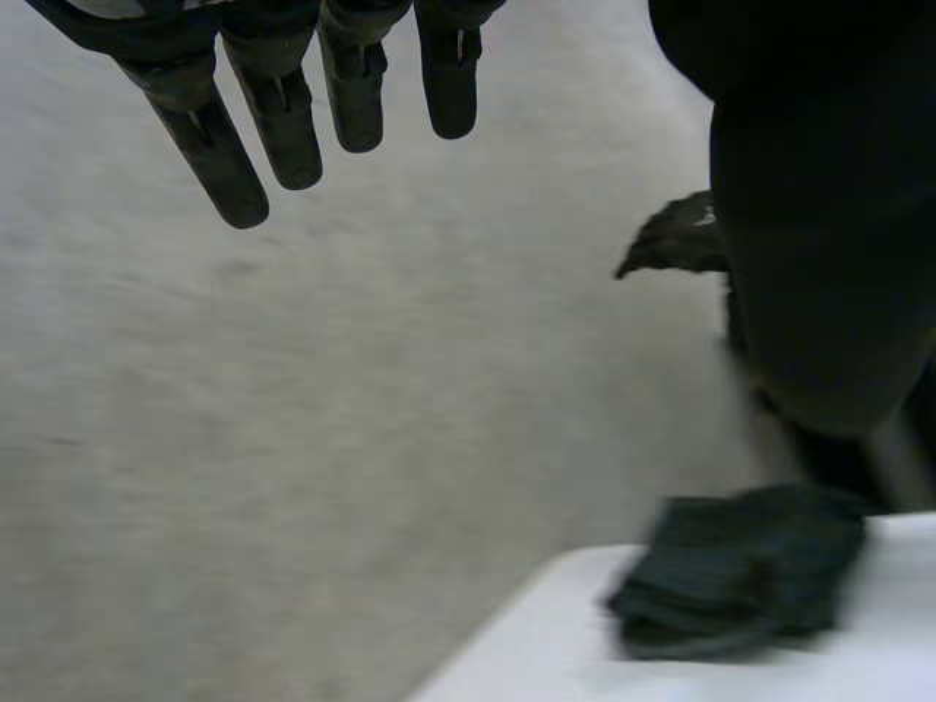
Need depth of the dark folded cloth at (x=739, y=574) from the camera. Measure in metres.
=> 0.523 metres.
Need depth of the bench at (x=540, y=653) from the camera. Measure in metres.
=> 0.666 metres.
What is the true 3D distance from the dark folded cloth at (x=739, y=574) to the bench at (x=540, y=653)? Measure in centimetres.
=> 26.3 centimetres.
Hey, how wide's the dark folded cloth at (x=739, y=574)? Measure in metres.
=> 0.228 metres.
